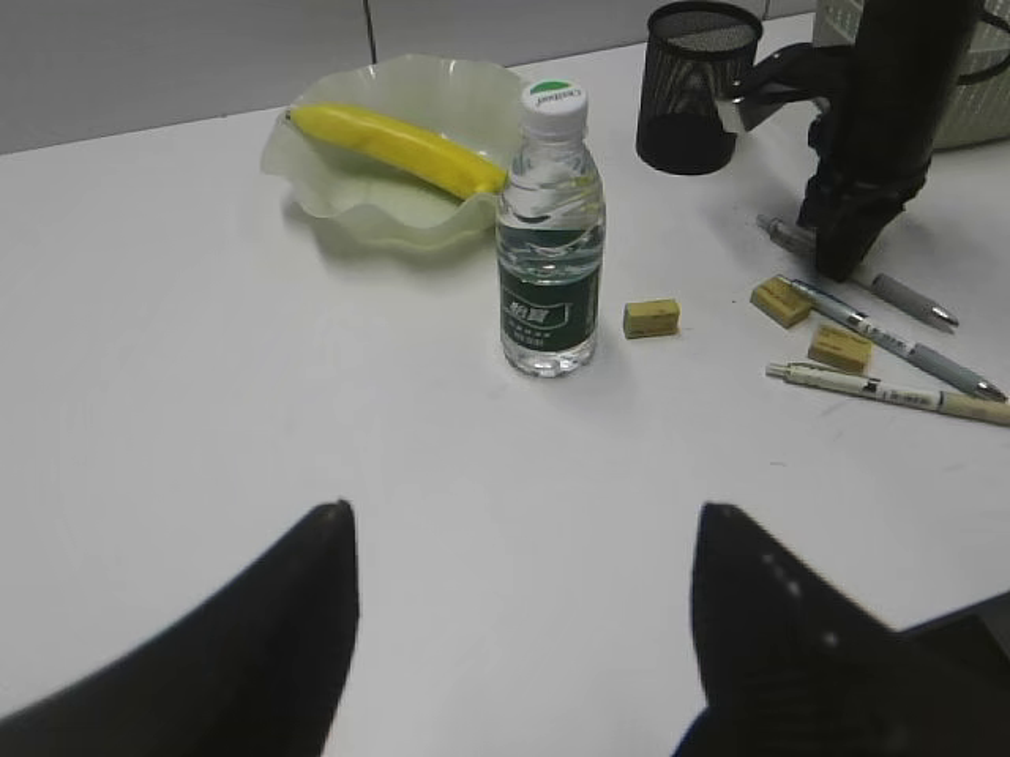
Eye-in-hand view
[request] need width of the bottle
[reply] ~5.6 cm.
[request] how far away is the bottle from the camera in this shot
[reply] ~39.1 cm.
